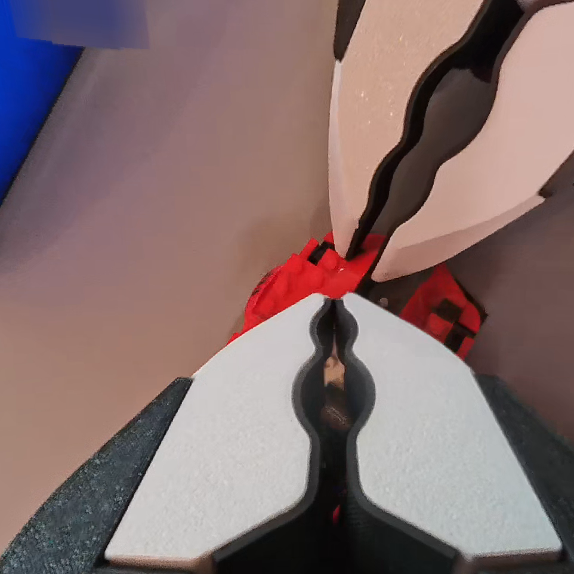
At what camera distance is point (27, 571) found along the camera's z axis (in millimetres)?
63

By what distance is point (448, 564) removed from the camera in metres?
0.06

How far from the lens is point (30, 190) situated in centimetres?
21.9

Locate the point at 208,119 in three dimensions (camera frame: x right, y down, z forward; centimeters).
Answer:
(-3.0, -6.7, 20.8)

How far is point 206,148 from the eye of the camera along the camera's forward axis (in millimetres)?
205

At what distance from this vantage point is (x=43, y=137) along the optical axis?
224mm

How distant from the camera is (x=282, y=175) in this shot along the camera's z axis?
195 millimetres

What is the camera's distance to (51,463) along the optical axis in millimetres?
186

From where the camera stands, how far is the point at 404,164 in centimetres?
18.5

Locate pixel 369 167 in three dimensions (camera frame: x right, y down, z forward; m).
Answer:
(0.024, -0.032, 0.134)

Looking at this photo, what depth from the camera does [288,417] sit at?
0.09 metres
